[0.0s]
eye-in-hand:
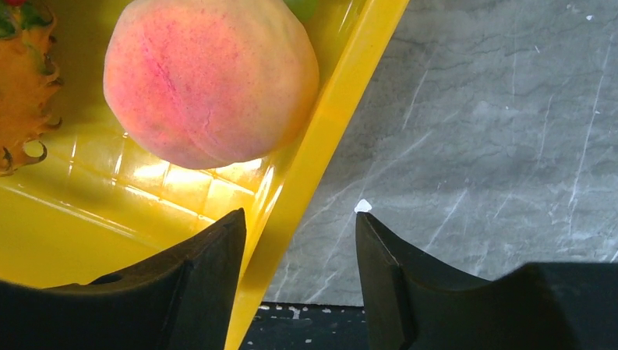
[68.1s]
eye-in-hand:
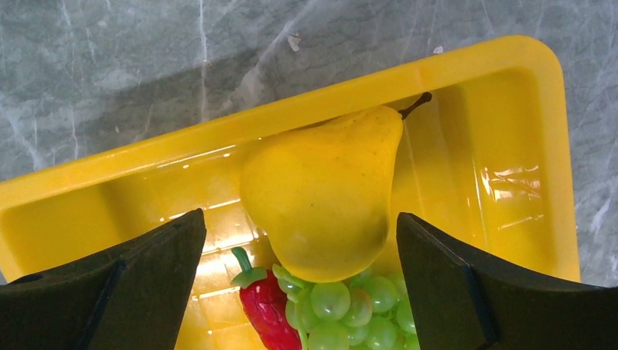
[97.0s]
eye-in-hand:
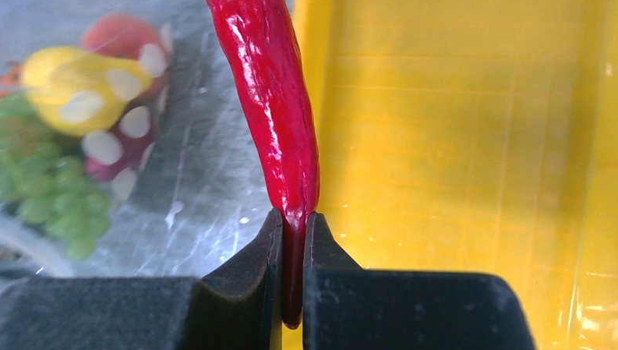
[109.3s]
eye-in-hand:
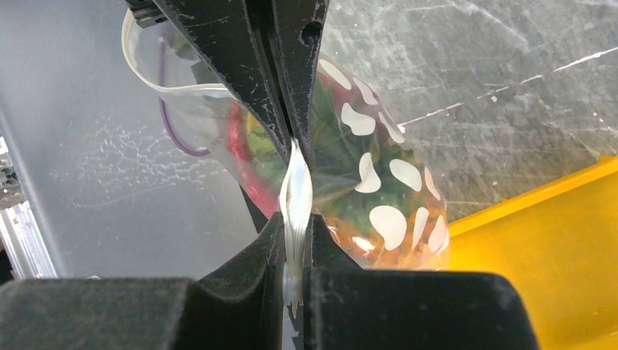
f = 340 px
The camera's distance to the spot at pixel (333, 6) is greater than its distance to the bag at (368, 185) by 26.7 cm.
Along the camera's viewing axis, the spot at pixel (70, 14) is 54.0 cm out.
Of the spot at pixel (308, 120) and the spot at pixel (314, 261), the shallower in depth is the spot at pixel (314, 261).
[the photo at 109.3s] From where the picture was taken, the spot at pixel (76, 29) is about 54.1 cm away.
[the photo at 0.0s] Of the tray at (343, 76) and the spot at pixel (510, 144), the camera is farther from the spot at pixel (510, 144).
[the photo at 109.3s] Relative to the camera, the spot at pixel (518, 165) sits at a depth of 44.1 cm.
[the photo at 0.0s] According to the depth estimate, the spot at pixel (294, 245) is 20.7 cm from the camera.
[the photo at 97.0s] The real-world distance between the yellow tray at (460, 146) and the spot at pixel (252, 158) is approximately 19.2 cm.
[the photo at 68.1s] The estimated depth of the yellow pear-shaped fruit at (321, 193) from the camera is 13.1 cm.
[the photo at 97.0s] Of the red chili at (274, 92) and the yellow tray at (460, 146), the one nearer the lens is the red chili.
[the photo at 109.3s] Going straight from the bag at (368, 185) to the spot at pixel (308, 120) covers 7.2 cm.
